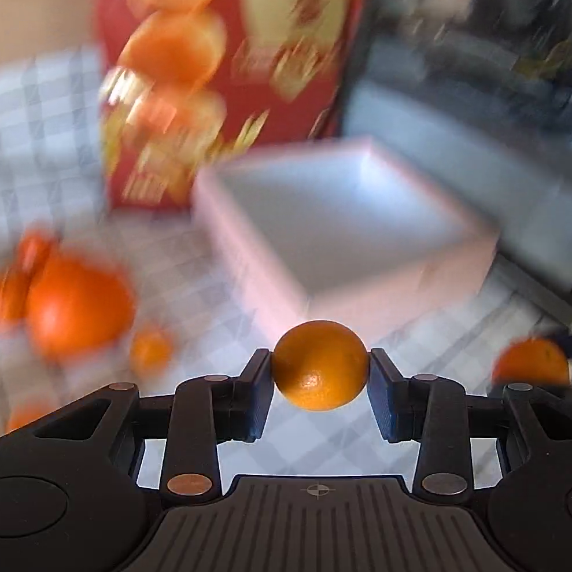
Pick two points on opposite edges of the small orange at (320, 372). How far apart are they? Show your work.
Actual size ≈ 2.9 cm
Edges: (320, 320), (320, 410)
Size in the image = 410 − 320 = 90 px
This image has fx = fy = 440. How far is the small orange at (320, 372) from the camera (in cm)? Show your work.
Depth = focal length × actual size / size in the image = 440 × 2.9 / 90 = 14.2 cm
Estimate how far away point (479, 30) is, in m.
0.37
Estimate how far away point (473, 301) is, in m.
0.38
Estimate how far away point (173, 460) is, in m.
0.07
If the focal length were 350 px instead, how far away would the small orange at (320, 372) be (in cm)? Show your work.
Depth = focal length × actual size / size in the image = 350 × 2.9 / 90 = 11.3 cm
